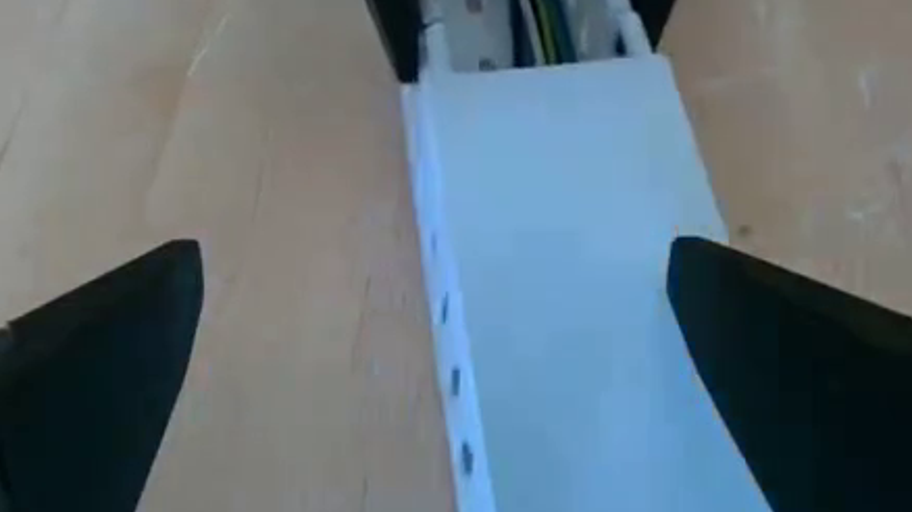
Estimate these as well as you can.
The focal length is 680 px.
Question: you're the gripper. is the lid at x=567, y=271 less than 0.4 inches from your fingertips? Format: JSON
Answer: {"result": false}

